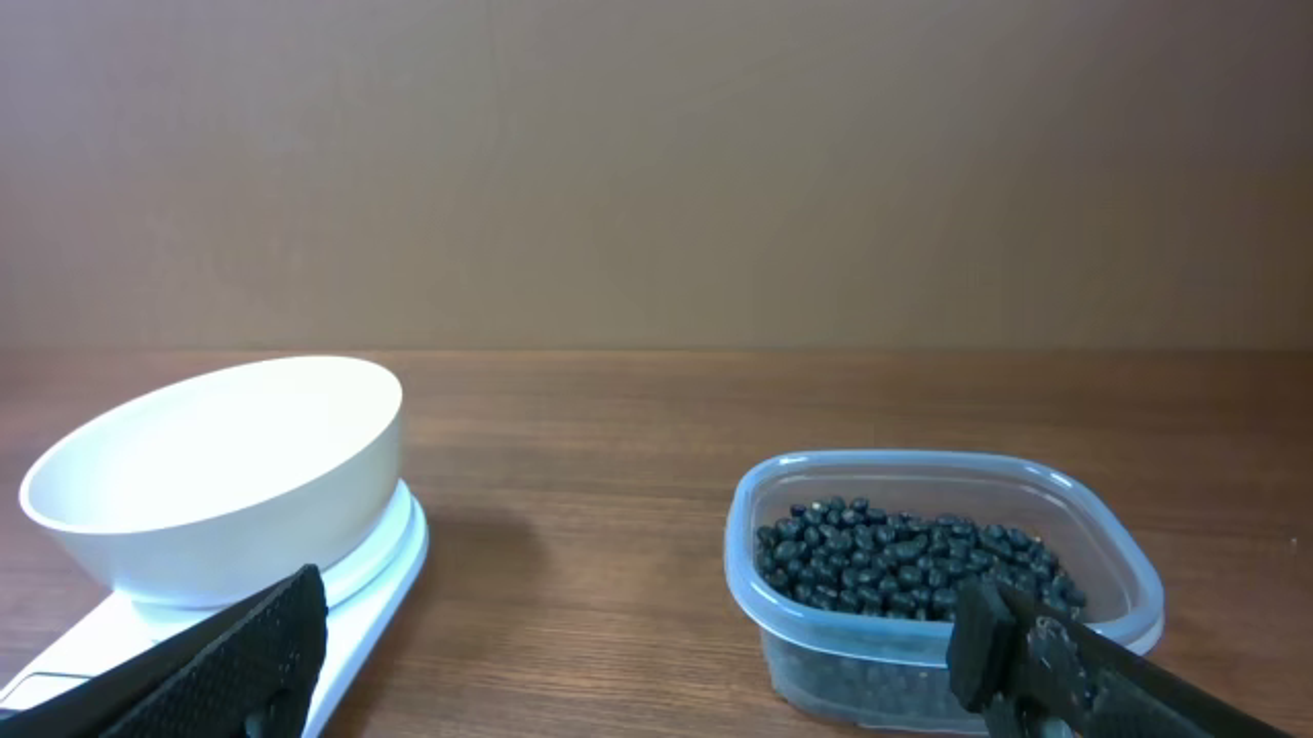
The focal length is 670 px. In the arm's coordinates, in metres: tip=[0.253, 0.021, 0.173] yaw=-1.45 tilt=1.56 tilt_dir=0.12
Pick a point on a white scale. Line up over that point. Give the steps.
White scale: at (126, 626)
Where the gripper would land: below the image
Offset right in the image ≈ -0.269 m
Offset up in the image ≈ 0.165 m
Image right, in the arm's axes = (cos(yaw), sin(yaw)) = (cos(-1.45), sin(-1.45)) = (0.121, -0.993)
Image up, in the arm's axes = (-sin(yaw), cos(yaw)) = (0.993, 0.121)
Move = offset right * image right + offset up * image up = -0.269 * (0.121, -0.993) + 0.165 * (0.993, 0.121) = (0.131, 0.287) m
New position = tip + move = (0.253, 0.021) + (0.131, 0.287) = (0.384, 0.308) m
Distance to move = sqrt(0.131^2 + 0.287^2) = 0.315 m
Already lined up (within 0.02 m)? 0.315 >= 0.02, so no
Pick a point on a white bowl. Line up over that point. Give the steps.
White bowl: at (220, 484)
Where the gripper would land: below the image
Offset right in the image ≈ -0.264 m
Offset up in the image ≈ 0.249 m
Image right, in the arm's axes = (cos(yaw), sin(yaw)) = (cos(-1.45), sin(-1.45)) = (0.121, -0.993)
Image up, in the arm's axes = (-sin(yaw), cos(yaw)) = (0.993, 0.121)
Move = offset right * image right + offset up * image up = -0.264 * (0.121, -0.993) + 0.249 * (0.993, 0.121) = (0.215, 0.292) m
New position = tip + move = (0.253, 0.021) + (0.215, 0.292) = (0.468, 0.313) m
Distance to move = sqrt(0.215^2 + 0.292^2) = 0.363 m
Already lined up (within 0.02 m)? 0.363 >= 0.02, so no
